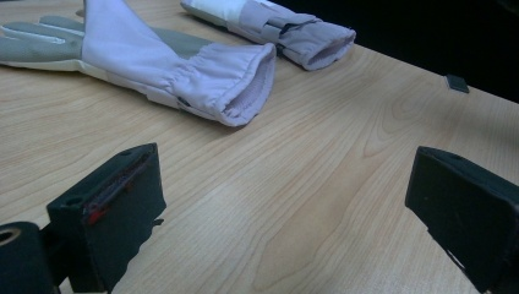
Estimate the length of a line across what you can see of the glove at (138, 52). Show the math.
Physical size: about 22.6 cm
Opposite edges: (30, 23), (271, 89)
Size in pixels = sqrt((271 - 30)^2 + (89 - 23)^2) = 250 px
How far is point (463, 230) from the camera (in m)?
0.07
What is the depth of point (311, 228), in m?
0.15
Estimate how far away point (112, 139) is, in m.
0.18
